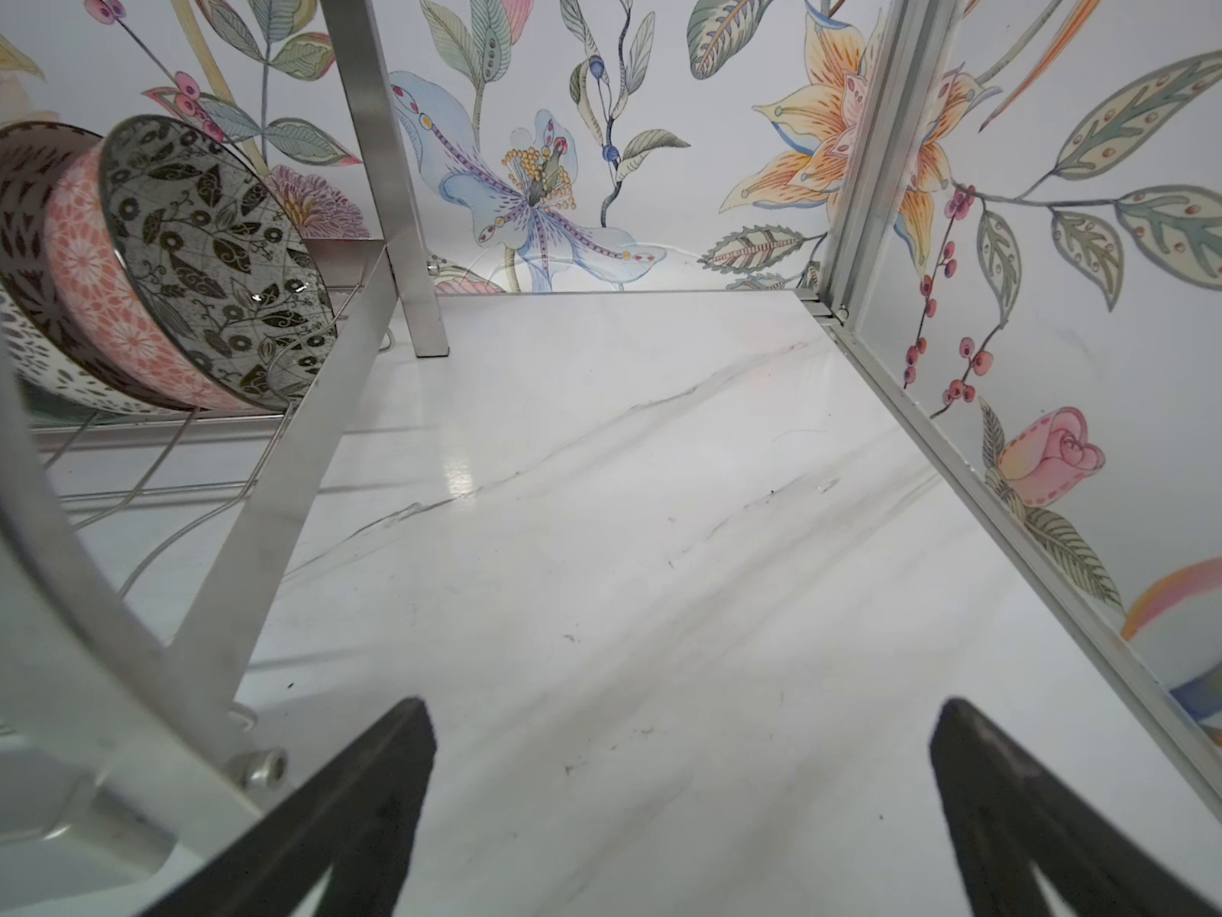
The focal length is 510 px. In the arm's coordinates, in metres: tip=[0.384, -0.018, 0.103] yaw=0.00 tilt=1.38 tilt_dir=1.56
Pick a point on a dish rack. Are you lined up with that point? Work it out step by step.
Dish rack: pixel (119, 766)
Where the gripper would land if it went straight down: (647, 882)
Error right in the image ≈ -0.107 m
Error up in the image ≈ -0.001 m
Image right, in the arm's axes = (cos(yaw), sin(yaw)) = (cos(0.00), sin(0.00)) = (1.000, 0.000)
Image up, in the arm's axes = (-sin(yaw), cos(yaw)) = (0.000, 1.000)
Move = error right × image right + error up × image up = -0.107 × (1.000, 0.000) + (-0.001) × (0.000, 1.000) = (-0.107, -0.001) m
Target = tip + move = (0.384, -0.018) + (-0.107, -0.001) = (0.277, -0.019) m
Distance to move = √((-0.107)² + (-0.001)²) = 0.107 m
Lined up (within 0.02 m)? 0.107 ≥ 0.02, so no
